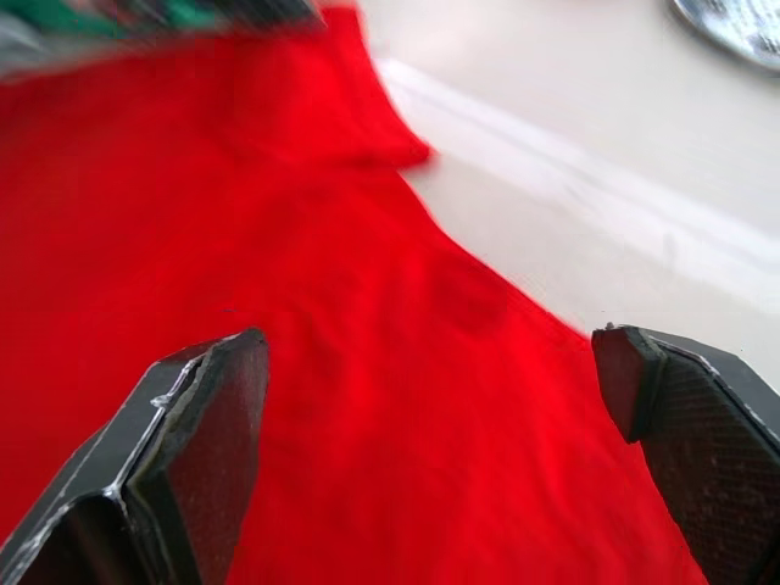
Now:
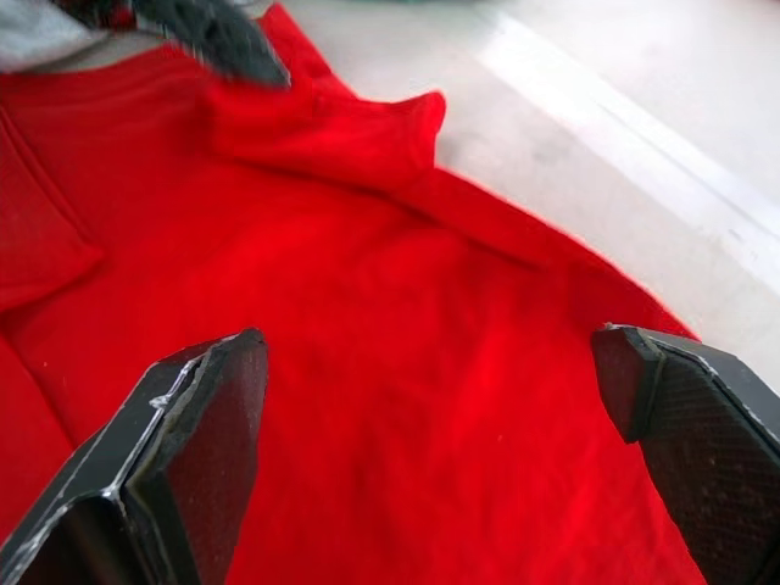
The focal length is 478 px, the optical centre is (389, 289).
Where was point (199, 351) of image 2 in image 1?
on the gripper
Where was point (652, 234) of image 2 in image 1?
[491, 212]
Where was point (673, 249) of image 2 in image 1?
[513, 221]
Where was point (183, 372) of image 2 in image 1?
on the gripper
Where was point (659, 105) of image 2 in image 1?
[473, 88]
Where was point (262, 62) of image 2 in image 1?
moved
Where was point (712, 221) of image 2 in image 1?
[543, 186]
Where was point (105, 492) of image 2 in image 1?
on the gripper
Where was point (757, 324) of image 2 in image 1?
[603, 273]
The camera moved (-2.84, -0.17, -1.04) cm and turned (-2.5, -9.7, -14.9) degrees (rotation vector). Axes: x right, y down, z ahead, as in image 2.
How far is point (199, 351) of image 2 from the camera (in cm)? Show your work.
Same point in image 1: it moves with the camera, so can't triangulate
Estimated depth ≈ 7.7 cm
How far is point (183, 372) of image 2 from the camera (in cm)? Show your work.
Same point in image 1: it moves with the camera, so can't triangulate
Estimated depth ≈ 7.0 cm
